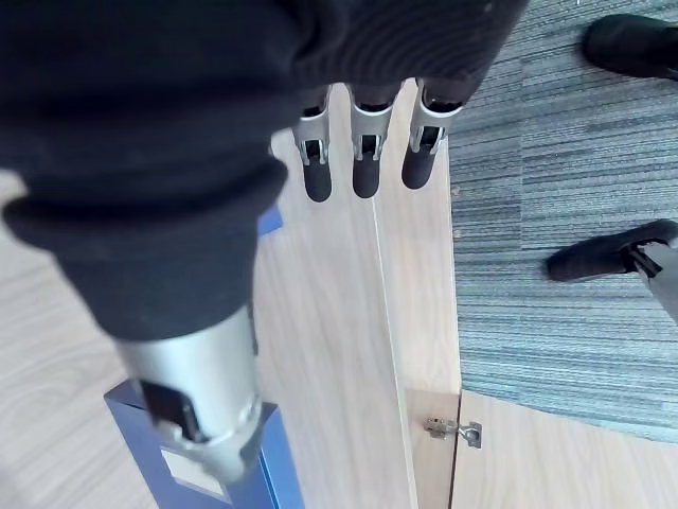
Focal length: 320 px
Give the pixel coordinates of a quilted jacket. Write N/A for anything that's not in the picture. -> N/A
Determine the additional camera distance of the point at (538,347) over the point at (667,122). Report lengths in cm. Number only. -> 19.6
